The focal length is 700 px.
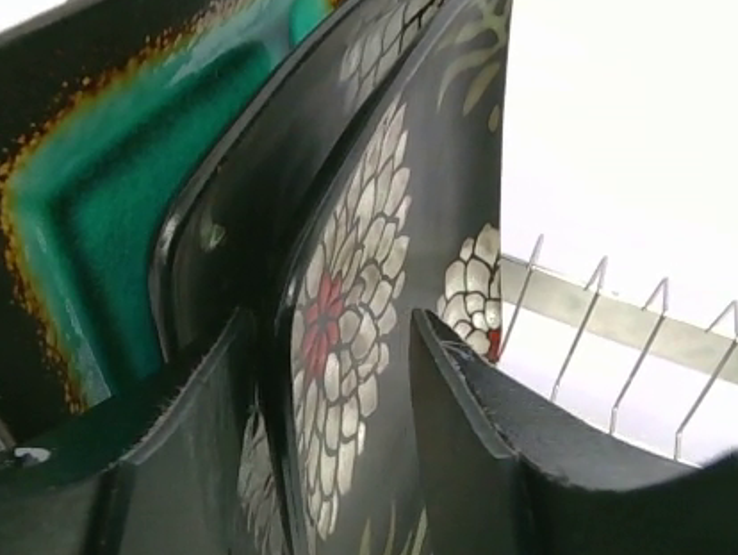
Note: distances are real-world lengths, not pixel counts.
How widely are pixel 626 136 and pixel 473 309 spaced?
268mm

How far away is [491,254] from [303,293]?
7.29 inches

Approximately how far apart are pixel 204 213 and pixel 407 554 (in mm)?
166

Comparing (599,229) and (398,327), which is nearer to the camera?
(398,327)

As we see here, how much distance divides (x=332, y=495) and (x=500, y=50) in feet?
0.543

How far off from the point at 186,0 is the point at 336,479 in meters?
0.135

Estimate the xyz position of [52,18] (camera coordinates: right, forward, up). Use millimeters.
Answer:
(-57, 121, 47)

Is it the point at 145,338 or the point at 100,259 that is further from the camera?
the point at 145,338

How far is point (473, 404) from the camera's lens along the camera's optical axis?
0.096 m

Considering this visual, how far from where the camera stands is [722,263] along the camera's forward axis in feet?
1.798

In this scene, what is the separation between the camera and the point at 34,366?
0.453 feet

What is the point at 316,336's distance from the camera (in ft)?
0.558

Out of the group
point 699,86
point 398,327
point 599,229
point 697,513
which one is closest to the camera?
point 697,513

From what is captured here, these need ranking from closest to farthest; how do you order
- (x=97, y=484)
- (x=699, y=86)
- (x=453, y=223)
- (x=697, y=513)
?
1. (x=697, y=513)
2. (x=97, y=484)
3. (x=453, y=223)
4. (x=699, y=86)

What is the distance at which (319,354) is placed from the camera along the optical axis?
176 millimetres

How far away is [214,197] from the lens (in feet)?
0.489

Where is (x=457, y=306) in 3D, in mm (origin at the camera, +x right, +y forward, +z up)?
(38, 304, -12)

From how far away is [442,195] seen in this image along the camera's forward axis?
10.34 inches

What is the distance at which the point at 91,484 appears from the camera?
0.062 m

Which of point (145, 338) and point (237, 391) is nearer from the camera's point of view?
point (237, 391)

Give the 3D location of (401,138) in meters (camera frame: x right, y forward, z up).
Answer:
(0.010, 0.206, 0.041)

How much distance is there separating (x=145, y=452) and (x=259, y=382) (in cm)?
6.9

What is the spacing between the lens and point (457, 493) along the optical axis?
0.356 ft
